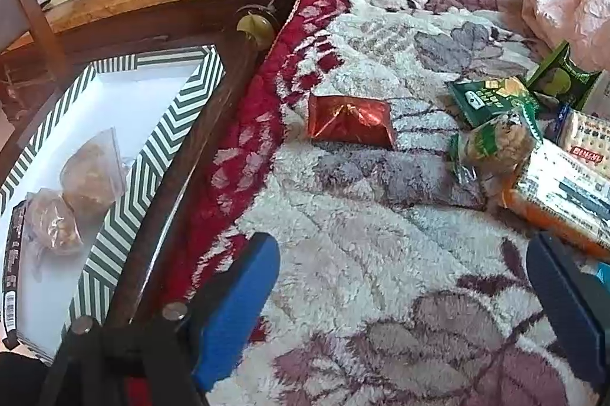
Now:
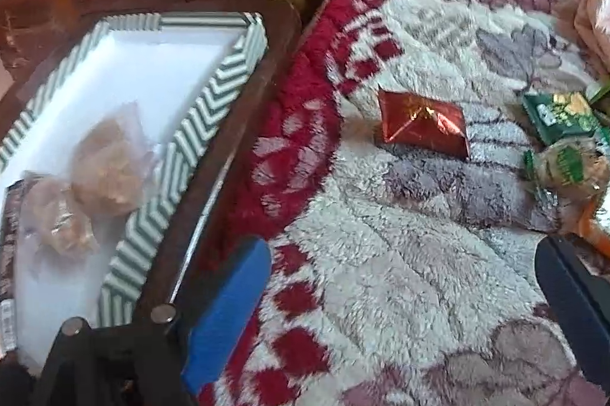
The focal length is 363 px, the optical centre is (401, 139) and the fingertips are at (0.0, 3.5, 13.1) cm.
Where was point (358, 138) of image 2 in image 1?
[298, 141]
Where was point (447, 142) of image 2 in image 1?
[371, 134]
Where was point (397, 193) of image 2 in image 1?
[325, 181]
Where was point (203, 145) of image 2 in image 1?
[169, 158]
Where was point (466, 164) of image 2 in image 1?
[391, 152]
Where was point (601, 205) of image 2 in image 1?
[523, 174]
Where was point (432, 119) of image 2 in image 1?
[353, 114]
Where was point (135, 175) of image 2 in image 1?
[109, 181]
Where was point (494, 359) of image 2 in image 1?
[417, 329]
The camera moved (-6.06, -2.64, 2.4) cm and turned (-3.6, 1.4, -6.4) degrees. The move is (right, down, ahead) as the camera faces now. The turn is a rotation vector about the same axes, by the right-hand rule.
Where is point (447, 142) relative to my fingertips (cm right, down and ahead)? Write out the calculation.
In image 1: (371, 134)
Lens distortion: small
Without the rotation = (371, 134) rotated by (3.6, -1.4, 6.4) degrees = (364, 107)
Disparity in x = 364 - 447 = -83 px
Pixels from centre = 364 - 401 = -37 px
Depth = (focal length * move right - pixels from centre * move ahead) / disparity = (363 * (-6.06) - (-37) * 2.4) / (-83) = (-2199.78 - (-88.8)) / (-83) = -2110.98 / (-83) = 25.4 cm
Right of the camera = (x - centre x) * depth / focal length = (447 - 401) * 25.4 / 363 = 3.2 cm
Down from the camera = (y - centre y) * depth / focal length = (142 - 139) * 25.4 / 363 = 0.2 cm
From the fingertips = (right, down, depth) - fingertips = (3.2, 0.2, 25.4) - (0.0, 3.5, 13.1) = (3.2, -3.3, 12.3) cm
Between the fingers? no
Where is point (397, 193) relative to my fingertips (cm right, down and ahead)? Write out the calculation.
In image 1: (325, 181)
Lens distortion: small
Without the rotation = (325, 181) rotated by (3.6, -1.4, 6.4) degrees = (313, 149)
Disparity in x = 313 - 397 = -84 px
Pixels from centre = 313 - 401 = -88 px
Depth = (focal length * move right - pixels from centre * move ahead) / disparity = (363 * (-6.06) - (-88) * 2.4) / (-84) = (-2199.78 - (-211.2)) / (-84) = -1988.58 / (-84) = 23.7 cm
Right of the camera = (x - centre x) * depth / focal length = (397 - 401) * 23.7 / 363 = -0.3 cm
Down from the camera = (y - centre y) * depth / focal length = (193 - 139) * 23.7 / 363 = 3.5 cm
From the fingertips = (right, down, depth) - fingertips = (-0.3, 3.5, 23.7) - (0.0, 3.5, 13.1) = (-0.3, 0.0, 10.6) cm
Between the fingers? no
